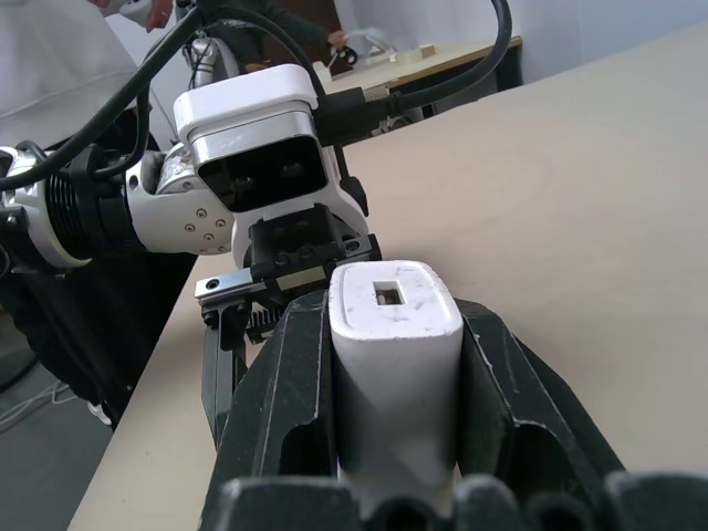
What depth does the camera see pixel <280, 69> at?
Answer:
14.1 cm.
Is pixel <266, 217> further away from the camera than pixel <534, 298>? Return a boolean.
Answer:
False
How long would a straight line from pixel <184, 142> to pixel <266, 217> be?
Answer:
4.3 cm.
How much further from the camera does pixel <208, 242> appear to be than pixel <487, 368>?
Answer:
18.8 cm.
